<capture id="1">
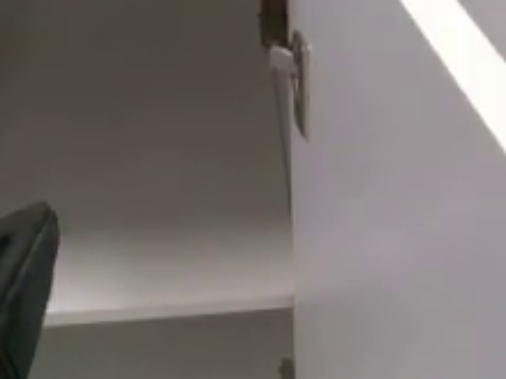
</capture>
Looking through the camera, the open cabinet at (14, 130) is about 69 centimeters away.
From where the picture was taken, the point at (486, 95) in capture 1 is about 20 centimeters away.
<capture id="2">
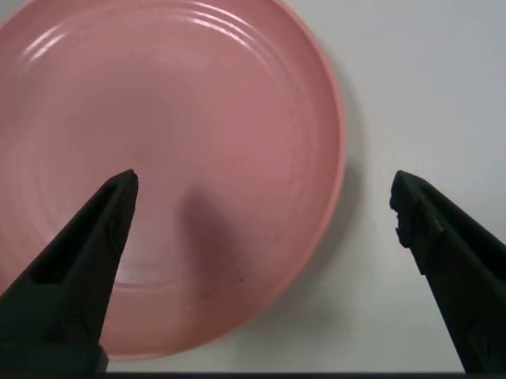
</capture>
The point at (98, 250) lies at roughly 8 centimeters from the camera.
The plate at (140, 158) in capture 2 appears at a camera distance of 16 centimeters.
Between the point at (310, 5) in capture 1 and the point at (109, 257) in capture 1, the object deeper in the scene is the point at (109, 257) in capture 1.
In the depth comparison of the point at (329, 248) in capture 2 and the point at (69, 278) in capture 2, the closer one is the point at (69, 278) in capture 2.
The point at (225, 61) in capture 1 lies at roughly 73 centimeters from the camera.
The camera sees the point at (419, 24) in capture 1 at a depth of 22 centimeters.
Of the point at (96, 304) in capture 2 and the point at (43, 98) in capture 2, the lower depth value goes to the point at (96, 304) in capture 2.
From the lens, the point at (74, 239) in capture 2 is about 8 centimeters away.
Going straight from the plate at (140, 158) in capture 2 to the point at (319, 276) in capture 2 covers 10 centimeters.
